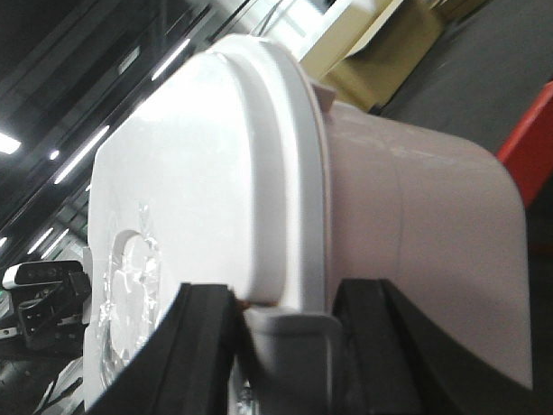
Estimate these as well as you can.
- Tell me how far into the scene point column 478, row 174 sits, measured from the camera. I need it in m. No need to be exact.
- about 0.16 m
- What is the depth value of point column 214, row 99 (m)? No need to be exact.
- about 0.14 m
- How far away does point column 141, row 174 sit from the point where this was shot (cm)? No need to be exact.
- about 18 cm
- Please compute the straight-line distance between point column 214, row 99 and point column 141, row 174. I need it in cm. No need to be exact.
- about 6 cm
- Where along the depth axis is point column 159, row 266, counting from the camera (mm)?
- about 161 mm
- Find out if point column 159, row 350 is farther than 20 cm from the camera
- no
